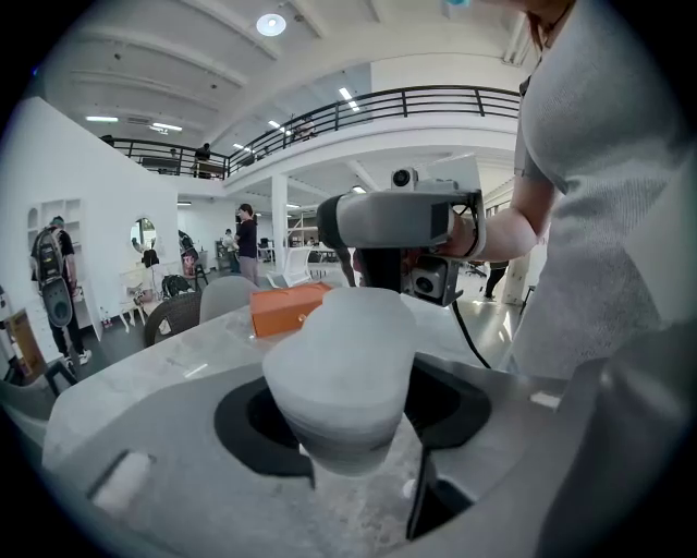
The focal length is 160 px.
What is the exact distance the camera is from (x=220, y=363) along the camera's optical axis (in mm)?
265

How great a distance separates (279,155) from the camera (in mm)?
2813

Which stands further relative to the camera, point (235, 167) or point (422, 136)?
point (235, 167)

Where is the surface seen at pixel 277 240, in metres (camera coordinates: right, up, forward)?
(-1.656, 0.743, 3.437)

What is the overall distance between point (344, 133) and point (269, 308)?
10.167ft

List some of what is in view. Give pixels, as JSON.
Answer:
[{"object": "container", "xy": [343, 365]}]

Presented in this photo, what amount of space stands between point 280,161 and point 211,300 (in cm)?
348.5

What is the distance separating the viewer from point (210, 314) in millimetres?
599

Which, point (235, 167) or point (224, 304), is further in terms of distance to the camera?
point (235, 167)

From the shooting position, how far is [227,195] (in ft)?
12.672

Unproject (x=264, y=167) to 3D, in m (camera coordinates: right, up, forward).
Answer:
(-1.972, 2.398, 3.073)

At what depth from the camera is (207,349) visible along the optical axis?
296 mm

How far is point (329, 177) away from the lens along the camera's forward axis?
4.106 metres

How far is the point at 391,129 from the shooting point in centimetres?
201.6

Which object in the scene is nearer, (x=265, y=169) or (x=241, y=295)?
(x=241, y=295)

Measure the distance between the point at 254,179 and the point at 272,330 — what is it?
4.361m

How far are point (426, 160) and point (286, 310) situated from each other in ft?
12.627

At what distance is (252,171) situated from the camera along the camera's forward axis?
10.465 feet
